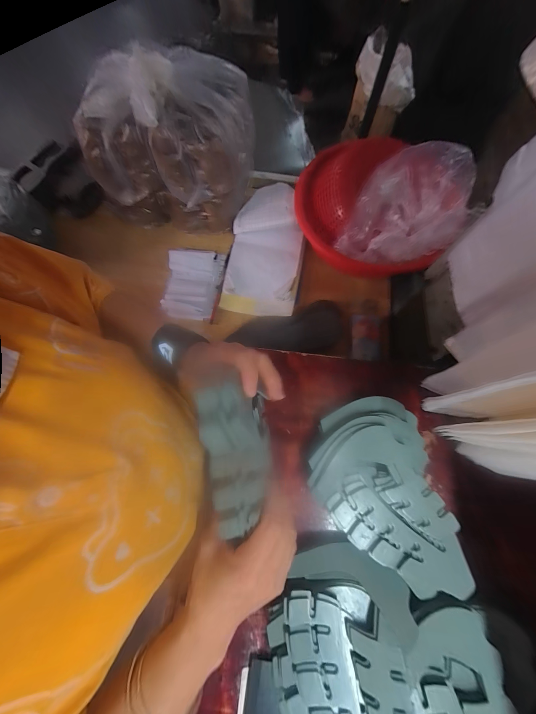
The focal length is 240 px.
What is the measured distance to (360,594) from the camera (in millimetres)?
271

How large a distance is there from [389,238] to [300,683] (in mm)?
670

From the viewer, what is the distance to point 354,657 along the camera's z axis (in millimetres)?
247

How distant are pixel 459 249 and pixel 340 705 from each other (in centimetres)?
49.8

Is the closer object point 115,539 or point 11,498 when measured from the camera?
point 11,498

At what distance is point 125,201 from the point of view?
0.635m

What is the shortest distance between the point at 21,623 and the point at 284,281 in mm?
659

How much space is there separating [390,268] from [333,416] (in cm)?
41.7

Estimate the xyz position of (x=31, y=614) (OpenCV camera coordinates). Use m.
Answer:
(-0.130, 0.141, 0.133)

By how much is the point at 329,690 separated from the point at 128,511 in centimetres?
27.1

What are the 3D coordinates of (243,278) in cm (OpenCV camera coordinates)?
(-6.8, -21.5, 66.6)

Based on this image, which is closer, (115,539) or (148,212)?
(115,539)

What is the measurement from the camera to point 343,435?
32.0cm

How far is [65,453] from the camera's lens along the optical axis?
0.166m

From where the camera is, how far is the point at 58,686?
0.138 meters

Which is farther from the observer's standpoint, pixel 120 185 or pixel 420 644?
pixel 120 185

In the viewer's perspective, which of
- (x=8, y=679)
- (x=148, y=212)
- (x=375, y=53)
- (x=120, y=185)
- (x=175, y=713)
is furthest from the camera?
(x=375, y=53)

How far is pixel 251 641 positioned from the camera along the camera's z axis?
11.30 inches

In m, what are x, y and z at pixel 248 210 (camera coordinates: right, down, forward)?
(-0.055, -0.423, 0.700)

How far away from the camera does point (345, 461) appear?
12.18 inches

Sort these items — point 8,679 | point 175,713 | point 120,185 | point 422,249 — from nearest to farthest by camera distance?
point 8,679 < point 175,713 < point 422,249 < point 120,185

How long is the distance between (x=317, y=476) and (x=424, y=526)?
5.15 inches

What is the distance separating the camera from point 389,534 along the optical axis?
0.925 feet
